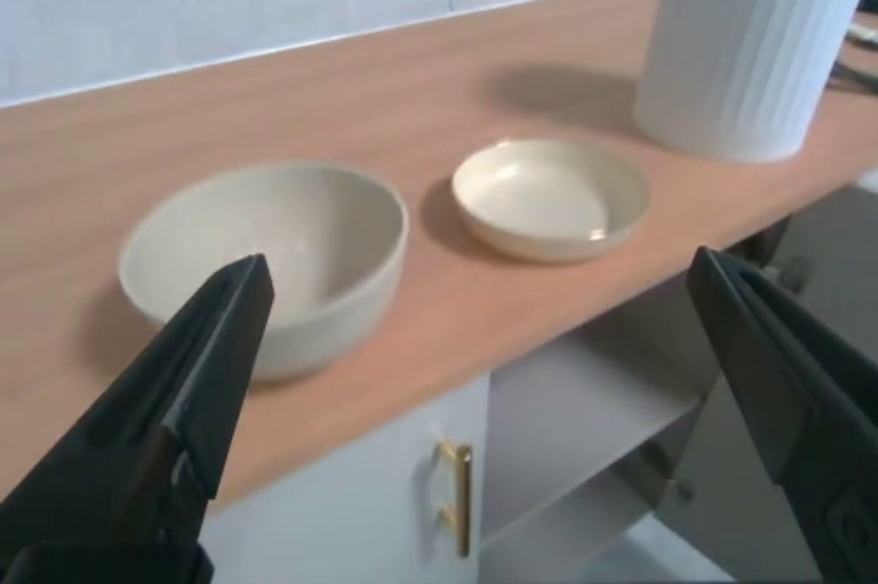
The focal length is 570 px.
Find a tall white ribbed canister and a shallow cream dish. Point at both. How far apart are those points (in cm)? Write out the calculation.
Tall white ribbed canister: pixel (748, 56), depth ≈ 44.5 cm
Shallow cream dish: pixel (549, 196), depth ≈ 45.1 cm
Gap in the image plane ≈ 19.3 cm
Depth gap = 45.1 - 44.5 = 0.6 cm
Distance = sqrt(gap in the image plane^2 + depth gap^2) = sqrt(19.3^2 + 0.6^2) = 19.3 cm
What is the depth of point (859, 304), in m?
0.581
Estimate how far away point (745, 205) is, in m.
0.456
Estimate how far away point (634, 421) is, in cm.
78.1
